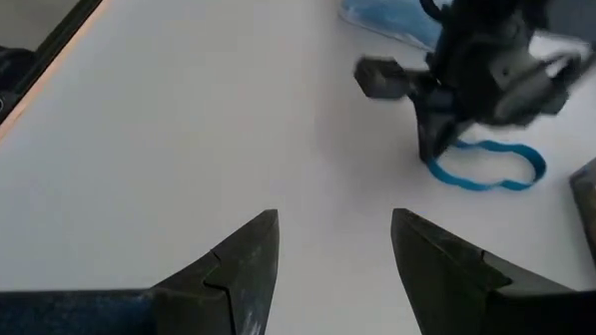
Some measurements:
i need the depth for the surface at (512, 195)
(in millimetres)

342

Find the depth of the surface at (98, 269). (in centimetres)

24.8

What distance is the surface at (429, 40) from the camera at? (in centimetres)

43.1

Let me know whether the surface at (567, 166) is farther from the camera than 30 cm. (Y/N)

Y.

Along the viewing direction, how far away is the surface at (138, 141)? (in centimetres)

30.9

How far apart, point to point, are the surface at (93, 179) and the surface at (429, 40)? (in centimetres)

42.4

